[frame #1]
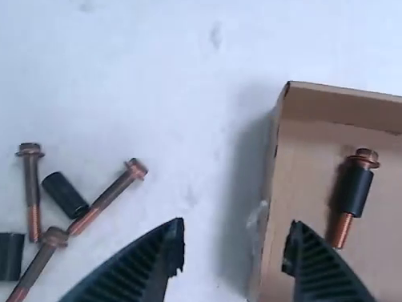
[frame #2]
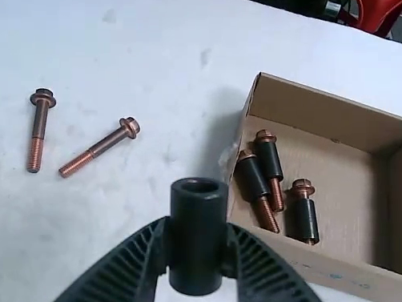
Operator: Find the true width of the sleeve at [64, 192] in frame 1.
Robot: ~16 millimeters
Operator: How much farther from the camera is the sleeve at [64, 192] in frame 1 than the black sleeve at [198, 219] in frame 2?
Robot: 134 millimeters
